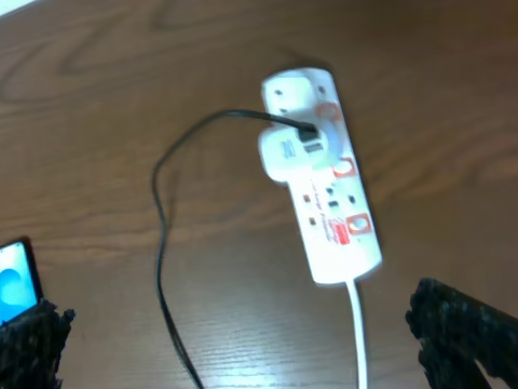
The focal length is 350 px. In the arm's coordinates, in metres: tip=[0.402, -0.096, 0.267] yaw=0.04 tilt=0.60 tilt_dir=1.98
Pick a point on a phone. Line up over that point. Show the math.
Phone: at (13, 285)
Spot straight below the gripper: (288, 259)
Error right in the picture ≈ -0.341 m
Error up in the picture ≈ -0.040 m
Picture right, in the arm's axes = (cos(yaw), sin(yaw)) = (cos(0.04), sin(0.04)) = (0.999, 0.040)
Picture up, in the arm's axes = (-sin(yaw), cos(yaw)) = (-0.040, 0.999)
Move = error right · picture right + error up · picture up = -0.341 · (0.999, 0.040) + (-0.040) · (-0.040, 0.999) = (-0.339, -0.054) m
Goal = tip + move = (0.402, -0.096) + (-0.339, -0.054) = (0.063, -0.150) m
Distance to move = √((-0.339)² + (-0.054)²) = 0.343 m
Lined up before the move (within 0.02 m)? 0.343 ≥ 0.02, so no
